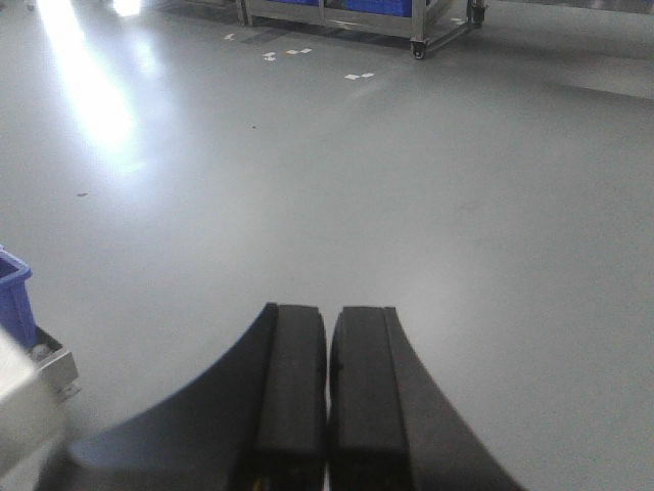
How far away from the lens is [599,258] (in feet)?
4.567

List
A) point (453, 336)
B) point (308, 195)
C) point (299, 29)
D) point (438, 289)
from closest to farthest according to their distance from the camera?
point (453, 336)
point (438, 289)
point (308, 195)
point (299, 29)

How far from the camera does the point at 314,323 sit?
11.3cm

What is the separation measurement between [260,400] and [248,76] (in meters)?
2.806

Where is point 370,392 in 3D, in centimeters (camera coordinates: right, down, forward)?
(1.0, 3.0, 9.0)

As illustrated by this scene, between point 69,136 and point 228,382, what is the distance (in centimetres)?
243.5

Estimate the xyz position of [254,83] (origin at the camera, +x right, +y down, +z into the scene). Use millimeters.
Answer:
(-313, -732, 2650)

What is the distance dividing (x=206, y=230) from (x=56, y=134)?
1.132 m

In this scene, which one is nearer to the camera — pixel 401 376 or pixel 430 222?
pixel 401 376

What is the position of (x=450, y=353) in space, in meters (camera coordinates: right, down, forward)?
(0.313, 0.302, 1.165)

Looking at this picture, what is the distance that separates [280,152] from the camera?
6.564 feet

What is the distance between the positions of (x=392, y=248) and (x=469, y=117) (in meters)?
0.952

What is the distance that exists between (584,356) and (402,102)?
1476 mm

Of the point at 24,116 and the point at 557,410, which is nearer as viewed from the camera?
the point at 557,410

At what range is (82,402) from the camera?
111.3cm

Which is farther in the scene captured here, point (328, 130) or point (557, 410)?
point (328, 130)

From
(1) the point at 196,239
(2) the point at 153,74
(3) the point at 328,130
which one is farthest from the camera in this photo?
(2) the point at 153,74

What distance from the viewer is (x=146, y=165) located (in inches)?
77.88

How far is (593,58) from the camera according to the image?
260.6 cm

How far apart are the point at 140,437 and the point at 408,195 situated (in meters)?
1.664

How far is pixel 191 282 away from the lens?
4.605ft

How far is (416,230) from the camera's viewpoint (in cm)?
154.0

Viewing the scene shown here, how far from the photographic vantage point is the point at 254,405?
0.084 meters
